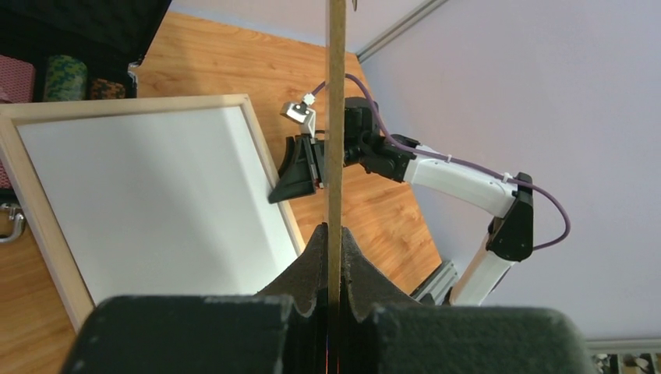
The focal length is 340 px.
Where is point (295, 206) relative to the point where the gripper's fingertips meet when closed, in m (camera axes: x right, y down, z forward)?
(-0.079, 0.015, 0.513)

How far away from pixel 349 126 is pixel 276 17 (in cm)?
36.2

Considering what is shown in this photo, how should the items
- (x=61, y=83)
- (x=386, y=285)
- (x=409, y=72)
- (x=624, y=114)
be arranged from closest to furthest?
(x=386, y=285)
(x=61, y=83)
(x=624, y=114)
(x=409, y=72)

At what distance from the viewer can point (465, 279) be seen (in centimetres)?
67.0

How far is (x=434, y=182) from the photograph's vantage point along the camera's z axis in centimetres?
57.6

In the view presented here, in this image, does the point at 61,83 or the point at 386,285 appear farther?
the point at 61,83

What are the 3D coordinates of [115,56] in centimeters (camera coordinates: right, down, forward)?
(-30.0, -18.2, 45.3)

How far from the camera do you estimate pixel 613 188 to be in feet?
2.652

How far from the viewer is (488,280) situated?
2.085 feet

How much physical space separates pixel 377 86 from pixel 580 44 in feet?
1.800

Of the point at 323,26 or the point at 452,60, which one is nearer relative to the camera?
the point at 323,26

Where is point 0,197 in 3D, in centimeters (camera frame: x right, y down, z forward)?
(-33.5, 0.7, 33.2)

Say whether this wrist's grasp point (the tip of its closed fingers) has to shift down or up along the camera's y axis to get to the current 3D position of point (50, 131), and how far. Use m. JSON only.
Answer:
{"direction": "up", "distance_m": 0.084}

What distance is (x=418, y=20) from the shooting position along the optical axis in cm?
99.1

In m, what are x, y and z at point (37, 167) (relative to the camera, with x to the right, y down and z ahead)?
(-0.320, -0.024, 0.357)

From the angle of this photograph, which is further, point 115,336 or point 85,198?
point 85,198

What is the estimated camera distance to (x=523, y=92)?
879 mm

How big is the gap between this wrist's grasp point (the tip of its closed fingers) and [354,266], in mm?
55

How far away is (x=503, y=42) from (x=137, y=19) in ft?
2.788

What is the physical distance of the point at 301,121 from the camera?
58.0 cm

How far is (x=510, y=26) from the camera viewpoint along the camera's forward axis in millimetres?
865

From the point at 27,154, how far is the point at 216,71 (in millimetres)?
349

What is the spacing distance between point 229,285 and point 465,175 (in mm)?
407

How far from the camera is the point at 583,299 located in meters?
0.891

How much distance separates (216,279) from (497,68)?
2.849 feet

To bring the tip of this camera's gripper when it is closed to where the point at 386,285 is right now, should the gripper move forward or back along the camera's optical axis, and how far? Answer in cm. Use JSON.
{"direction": "back", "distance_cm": 6.8}

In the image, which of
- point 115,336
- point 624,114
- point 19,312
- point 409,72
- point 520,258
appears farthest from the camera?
point 409,72
